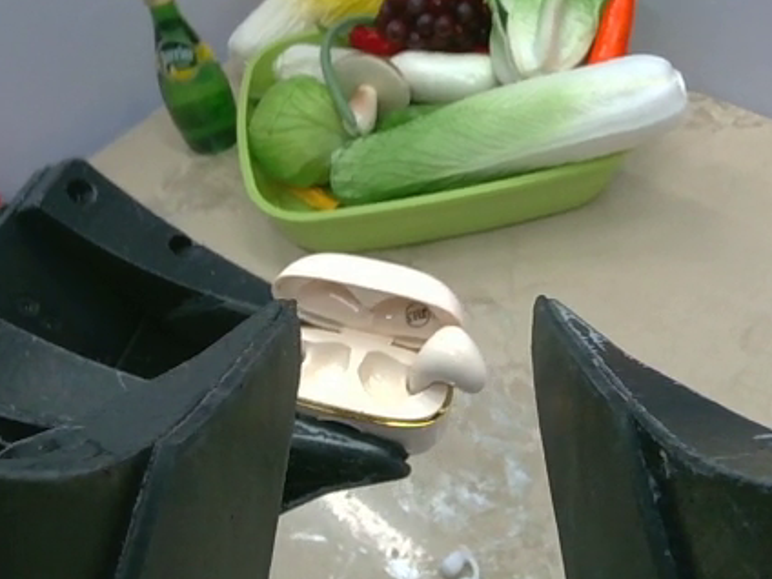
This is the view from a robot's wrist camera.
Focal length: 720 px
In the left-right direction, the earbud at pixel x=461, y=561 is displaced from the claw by 28 millimetres right.
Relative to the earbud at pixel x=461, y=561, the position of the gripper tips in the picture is higher.
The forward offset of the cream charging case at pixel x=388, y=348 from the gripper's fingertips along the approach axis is 15 millimetres.
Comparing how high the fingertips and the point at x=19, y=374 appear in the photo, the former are higher.
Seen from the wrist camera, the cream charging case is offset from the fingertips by 7 millimetres left.
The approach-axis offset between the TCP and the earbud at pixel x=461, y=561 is 48 millimetres.
